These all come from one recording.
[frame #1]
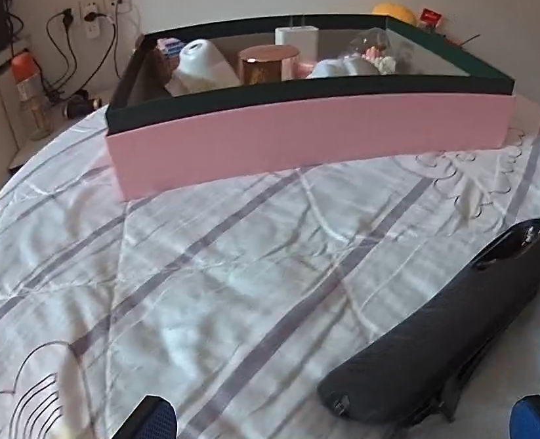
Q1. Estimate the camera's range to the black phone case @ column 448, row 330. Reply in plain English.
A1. The depth is 12.0 cm.

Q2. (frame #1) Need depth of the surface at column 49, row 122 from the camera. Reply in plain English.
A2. The surface at column 49, row 122 sits about 106.6 cm away.

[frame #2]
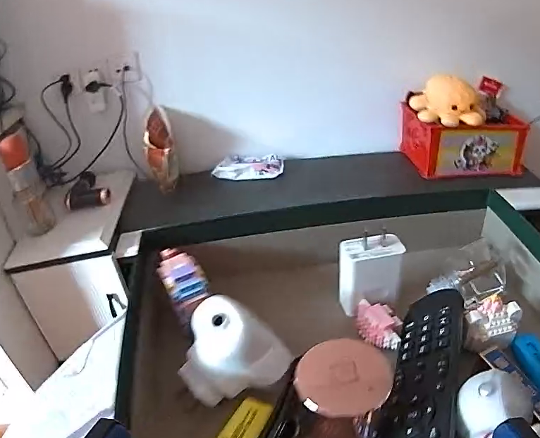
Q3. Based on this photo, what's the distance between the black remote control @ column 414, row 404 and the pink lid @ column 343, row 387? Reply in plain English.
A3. About 5.0 cm apart.

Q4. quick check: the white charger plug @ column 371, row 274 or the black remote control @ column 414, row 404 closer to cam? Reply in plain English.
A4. Pretty sure it's the black remote control.

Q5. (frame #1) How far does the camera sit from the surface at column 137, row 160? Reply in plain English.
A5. The depth is 23.6 cm.

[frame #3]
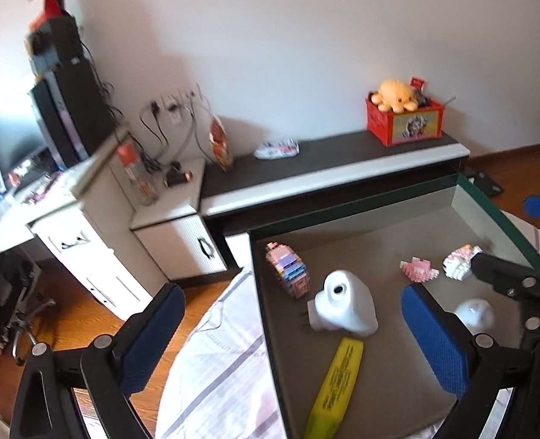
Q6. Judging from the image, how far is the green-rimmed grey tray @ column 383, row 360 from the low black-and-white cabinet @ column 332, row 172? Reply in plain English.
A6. I'd say 84.7 cm.

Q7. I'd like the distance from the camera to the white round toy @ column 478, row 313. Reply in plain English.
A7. The white round toy @ column 478, row 313 sits about 15.7 cm away.

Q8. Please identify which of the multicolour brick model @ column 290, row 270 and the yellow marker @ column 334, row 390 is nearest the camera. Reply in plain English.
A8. The yellow marker.

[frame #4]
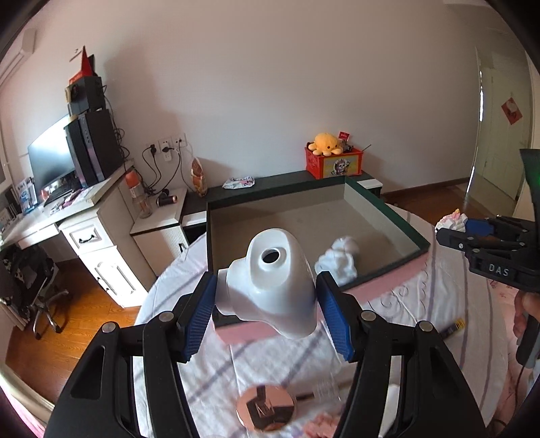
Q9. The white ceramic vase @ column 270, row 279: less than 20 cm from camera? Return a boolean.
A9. True

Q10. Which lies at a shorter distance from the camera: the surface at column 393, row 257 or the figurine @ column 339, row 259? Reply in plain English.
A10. The figurine @ column 339, row 259 is closest.

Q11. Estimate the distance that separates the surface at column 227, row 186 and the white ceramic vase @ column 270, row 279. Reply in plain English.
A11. About 120.8 cm apart.

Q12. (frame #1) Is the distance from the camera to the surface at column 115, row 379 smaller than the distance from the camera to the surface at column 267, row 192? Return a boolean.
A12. True

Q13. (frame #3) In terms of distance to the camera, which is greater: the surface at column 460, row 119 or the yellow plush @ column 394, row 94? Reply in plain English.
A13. The surface at column 460, row 119 is farther.

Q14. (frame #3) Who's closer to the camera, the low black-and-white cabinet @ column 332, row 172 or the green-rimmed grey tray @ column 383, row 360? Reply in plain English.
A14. Going with the green-rimmed grey tray.

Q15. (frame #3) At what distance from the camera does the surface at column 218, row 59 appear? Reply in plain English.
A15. It's roughly 93.1 cm from the lens.

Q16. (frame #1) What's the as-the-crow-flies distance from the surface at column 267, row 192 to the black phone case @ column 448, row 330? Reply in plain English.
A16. The distance is about 14.3 cm.

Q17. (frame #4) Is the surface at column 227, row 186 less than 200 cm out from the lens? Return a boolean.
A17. True

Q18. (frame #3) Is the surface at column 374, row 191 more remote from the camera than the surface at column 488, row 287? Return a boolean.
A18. True

